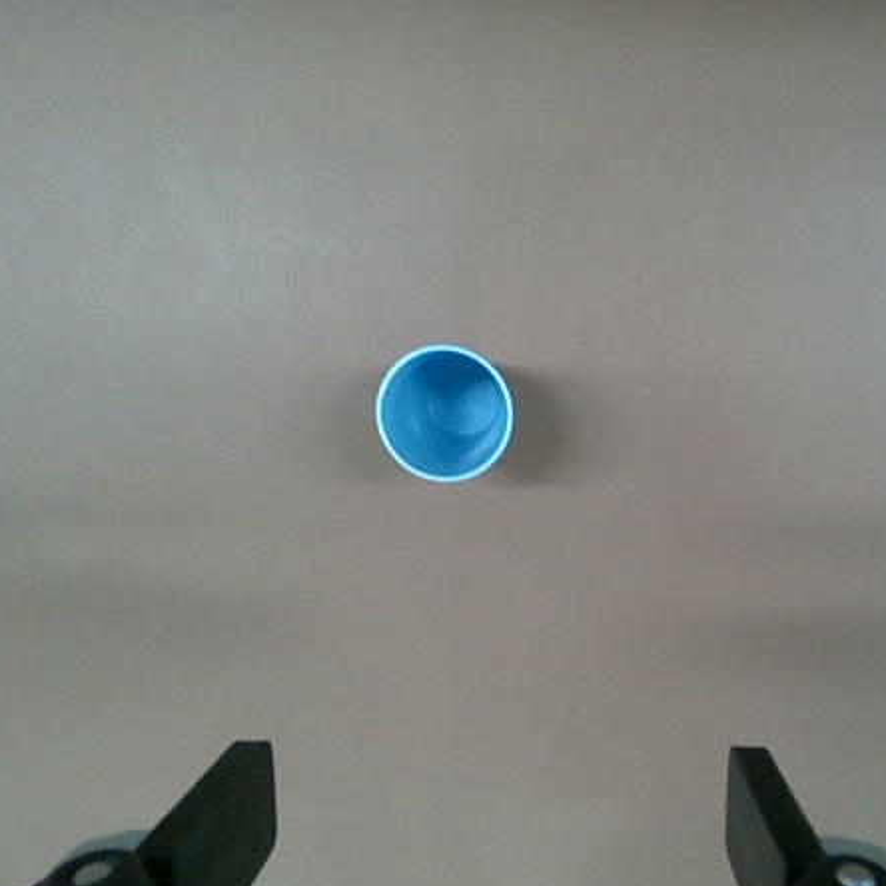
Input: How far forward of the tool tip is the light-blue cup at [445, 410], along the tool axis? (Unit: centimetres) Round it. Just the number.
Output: 38
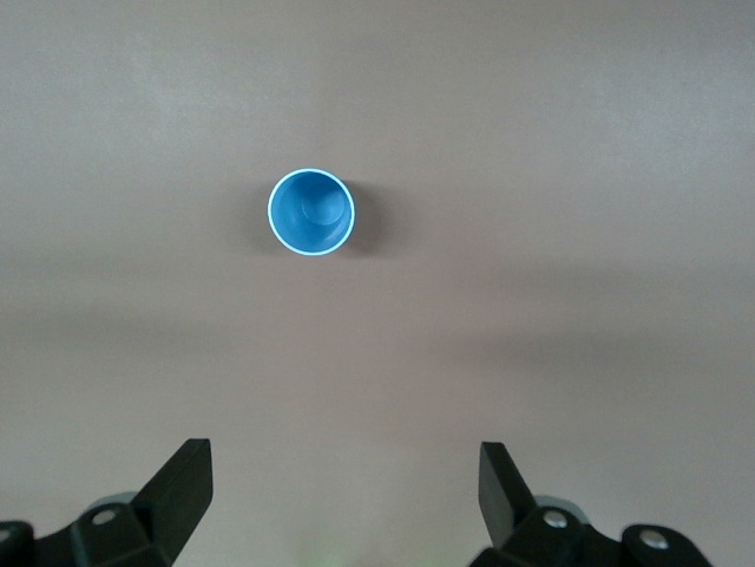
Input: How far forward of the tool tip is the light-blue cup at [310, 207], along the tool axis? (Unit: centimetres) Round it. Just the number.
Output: 35
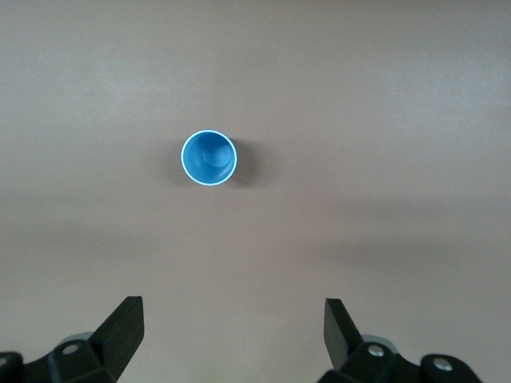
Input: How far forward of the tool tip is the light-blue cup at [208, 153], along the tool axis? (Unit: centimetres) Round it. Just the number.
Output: 37
